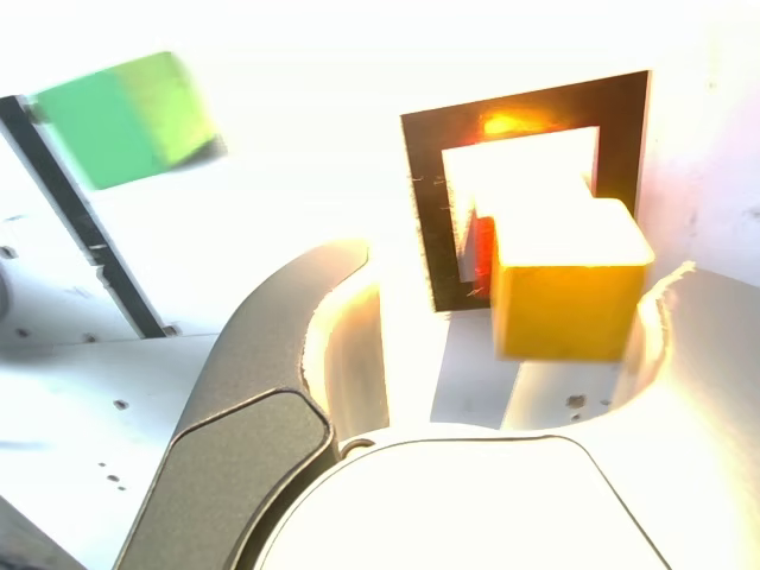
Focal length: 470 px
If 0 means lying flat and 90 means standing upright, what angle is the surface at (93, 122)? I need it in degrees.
1 degree
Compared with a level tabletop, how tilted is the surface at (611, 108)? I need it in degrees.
0 degrees
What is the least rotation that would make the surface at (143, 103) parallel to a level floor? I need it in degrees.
88 degrees
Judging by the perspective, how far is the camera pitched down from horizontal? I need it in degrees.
54 degrees
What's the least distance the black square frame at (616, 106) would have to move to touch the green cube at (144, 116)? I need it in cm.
8.5 centimeters
